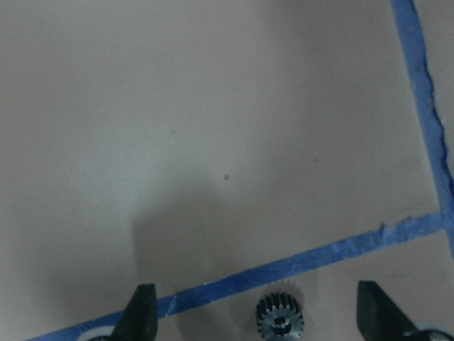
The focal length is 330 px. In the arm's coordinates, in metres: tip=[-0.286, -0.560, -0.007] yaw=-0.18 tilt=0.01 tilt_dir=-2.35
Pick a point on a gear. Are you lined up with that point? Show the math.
Gear: pixel (278, 314)
Spot straight below the gripper: (254, 289)
Offset right in the picture ≈ 0.011 m
Offset up in the picture ≈ -0.008 m
Picture right, in the arm's axes = (cos(yaw), sin(yaw)) = (cos(-0.18), sin(-0.18)) = (0.984, -0.179)
Picture up, in the arm's axes = (-sin(yaw), cos(yaw)) = (0.179, 0.984)
Move = offset right × picture right + offset up × picture up = 0.011 × (0.984, -0.179) + (-0.008) × (0.179, 0.984) = (0.009, -0.010) m
New position = tip + move = (-0.286, -0.560) + (0.009, -0.010) = (-0.277, -0.570) m
Distance to move = √(0.009² + (-0.010)²) = 0.013 m
Lined up (within 0.02 m)? 0.013 < 0.02, so yes
